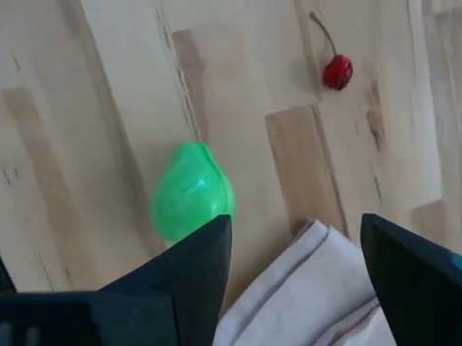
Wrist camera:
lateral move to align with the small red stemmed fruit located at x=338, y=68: Right 3.7cm
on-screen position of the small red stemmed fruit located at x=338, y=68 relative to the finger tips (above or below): Above
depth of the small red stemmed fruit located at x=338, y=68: 21.0cm
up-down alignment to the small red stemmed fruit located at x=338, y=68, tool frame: Up 4.9cm
